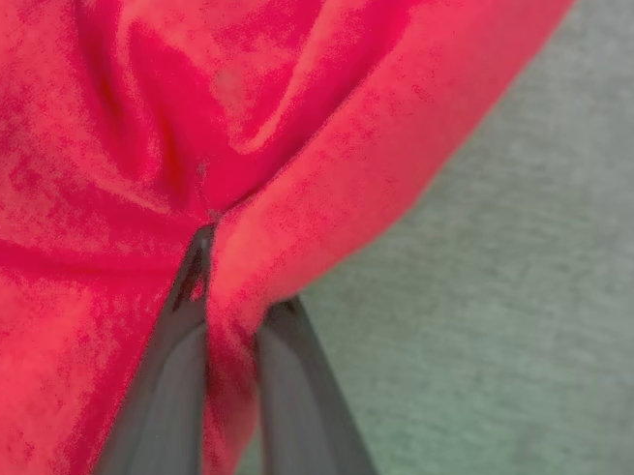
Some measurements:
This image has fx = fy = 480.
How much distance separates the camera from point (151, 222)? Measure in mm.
96 millimetres
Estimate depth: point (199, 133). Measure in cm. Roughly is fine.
9 centimetres
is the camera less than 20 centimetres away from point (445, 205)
yes
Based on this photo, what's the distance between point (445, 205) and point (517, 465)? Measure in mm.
53 millimetres
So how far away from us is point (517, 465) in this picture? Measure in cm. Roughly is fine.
10 centimetres
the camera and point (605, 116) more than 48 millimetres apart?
yes
